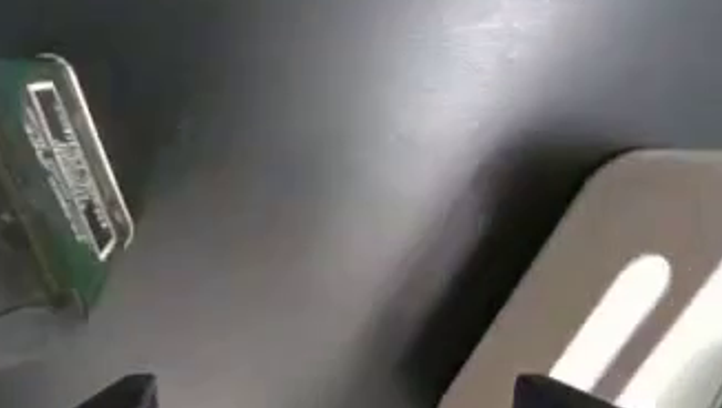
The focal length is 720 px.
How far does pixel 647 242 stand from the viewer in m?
0.189

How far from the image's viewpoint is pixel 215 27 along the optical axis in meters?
0.212

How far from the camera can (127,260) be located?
21.9cm

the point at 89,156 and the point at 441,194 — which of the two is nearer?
the point at 89,156

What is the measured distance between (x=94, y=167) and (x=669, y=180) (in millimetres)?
155

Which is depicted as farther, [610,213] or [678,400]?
[678,400]

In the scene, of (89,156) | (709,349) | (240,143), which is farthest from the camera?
(709,349)

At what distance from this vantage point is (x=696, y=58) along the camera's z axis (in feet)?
0.788

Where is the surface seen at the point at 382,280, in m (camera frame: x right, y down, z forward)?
(0.006, 0.025, 0.235)

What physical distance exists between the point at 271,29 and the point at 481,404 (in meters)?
0.126

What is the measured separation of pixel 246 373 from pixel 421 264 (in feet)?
0.222

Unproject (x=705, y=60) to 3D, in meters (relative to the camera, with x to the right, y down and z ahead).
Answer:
(0.104, -0.043, 0.241)

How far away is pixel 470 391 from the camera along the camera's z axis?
22.8 cm

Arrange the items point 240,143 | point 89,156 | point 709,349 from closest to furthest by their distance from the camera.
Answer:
point 89,156
point 240,143
point 709,349

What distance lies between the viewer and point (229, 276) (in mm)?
226

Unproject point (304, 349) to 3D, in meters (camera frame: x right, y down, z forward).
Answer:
(-0.019, 0.048, 0.235)

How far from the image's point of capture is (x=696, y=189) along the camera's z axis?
189 mm

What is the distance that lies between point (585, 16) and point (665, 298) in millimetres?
96

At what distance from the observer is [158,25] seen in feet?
0.685

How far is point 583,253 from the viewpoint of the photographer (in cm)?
21.1

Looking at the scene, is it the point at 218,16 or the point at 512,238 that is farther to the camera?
the point at 512,238

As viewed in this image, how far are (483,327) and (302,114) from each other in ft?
0.305

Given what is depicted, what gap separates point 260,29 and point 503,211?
9.5 centimetres
